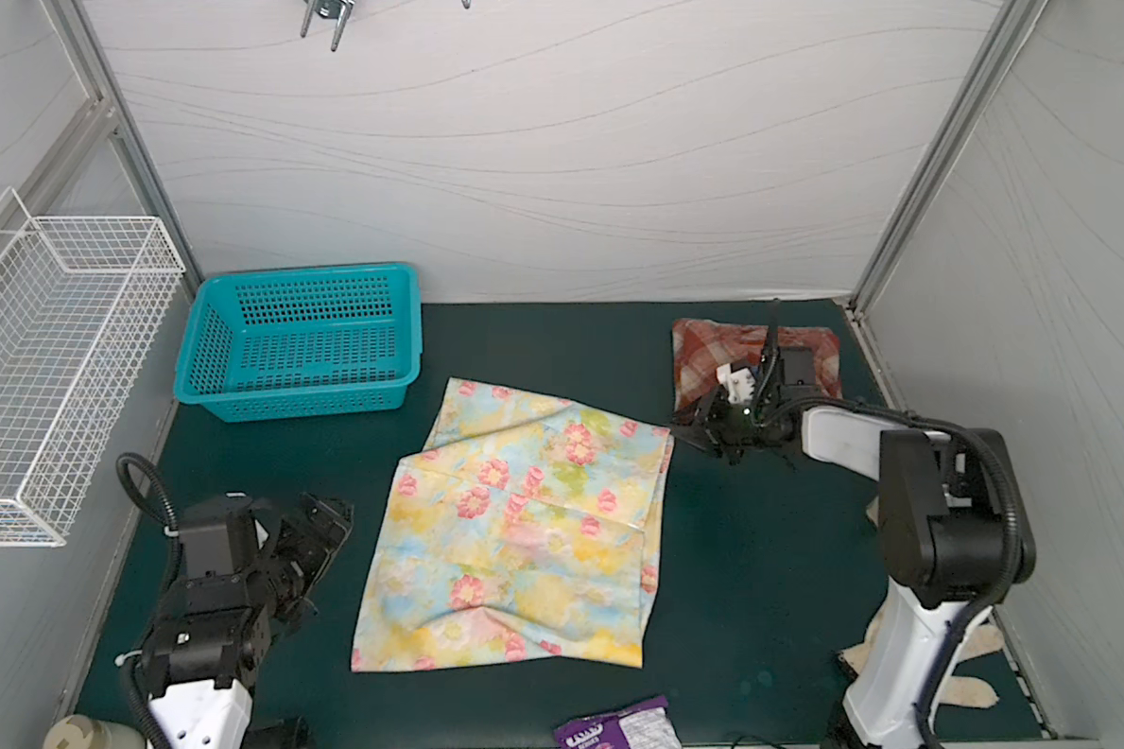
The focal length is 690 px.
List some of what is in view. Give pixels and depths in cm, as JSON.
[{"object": "teal plastic basket", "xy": [338, 340], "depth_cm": 118.8}]
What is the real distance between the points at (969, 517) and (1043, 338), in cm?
45.7
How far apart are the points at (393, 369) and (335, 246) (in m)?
0.238
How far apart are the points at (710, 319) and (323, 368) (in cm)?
66.4
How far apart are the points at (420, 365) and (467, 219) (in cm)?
26.6
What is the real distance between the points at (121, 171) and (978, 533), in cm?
113.4
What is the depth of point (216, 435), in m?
1.066
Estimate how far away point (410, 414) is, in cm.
109.7
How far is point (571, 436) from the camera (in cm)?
102.6
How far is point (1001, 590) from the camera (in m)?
0.509
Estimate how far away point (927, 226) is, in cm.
112.0
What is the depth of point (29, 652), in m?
0.806
